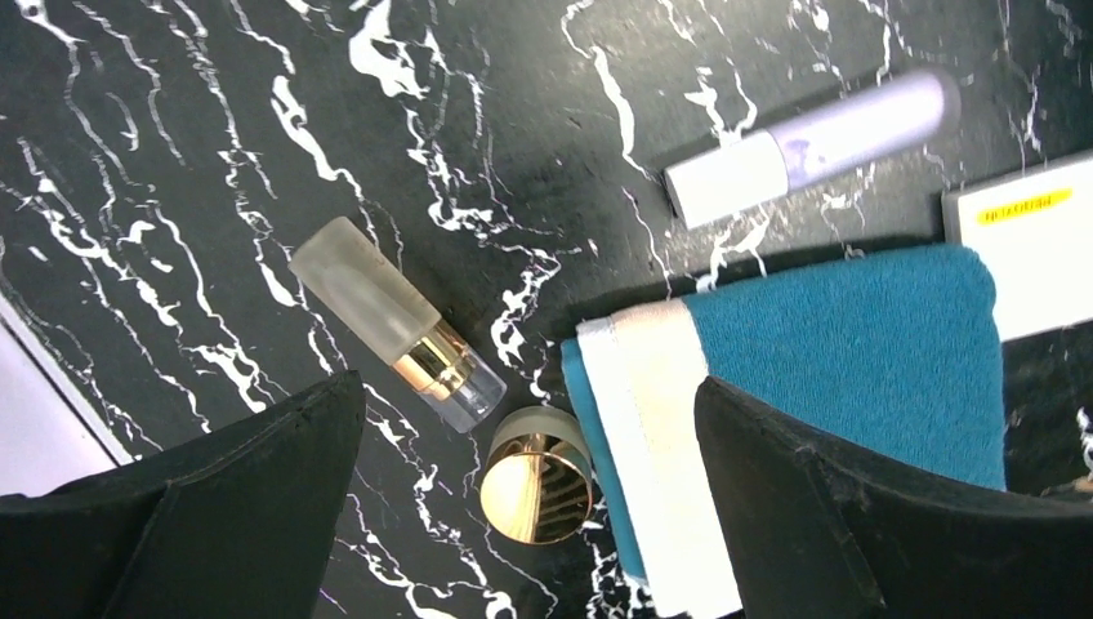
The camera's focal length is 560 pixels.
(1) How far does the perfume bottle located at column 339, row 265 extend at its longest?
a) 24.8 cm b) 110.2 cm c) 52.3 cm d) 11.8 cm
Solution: d
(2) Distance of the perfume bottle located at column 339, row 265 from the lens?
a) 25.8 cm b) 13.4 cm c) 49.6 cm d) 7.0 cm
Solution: a
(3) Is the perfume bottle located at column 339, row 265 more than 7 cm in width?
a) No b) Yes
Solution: a
